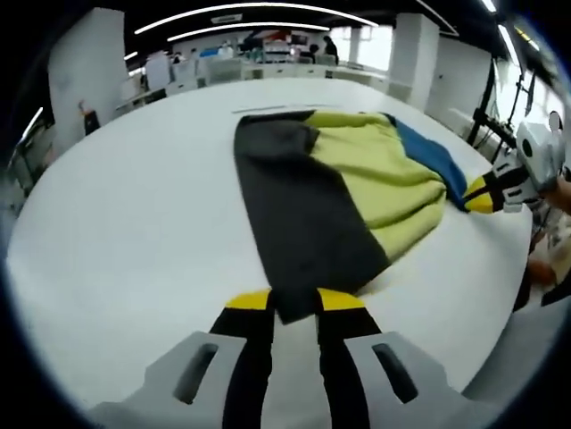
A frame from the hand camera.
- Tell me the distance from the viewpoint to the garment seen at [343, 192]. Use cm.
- 18.5 centimeters
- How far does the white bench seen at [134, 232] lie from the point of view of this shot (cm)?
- 15.5 centimeters
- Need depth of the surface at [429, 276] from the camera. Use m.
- 0.129 meters
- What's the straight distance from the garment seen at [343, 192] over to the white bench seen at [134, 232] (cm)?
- 23.4 centimeters
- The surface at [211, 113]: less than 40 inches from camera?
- yes
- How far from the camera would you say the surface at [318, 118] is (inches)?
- 12.4 inches
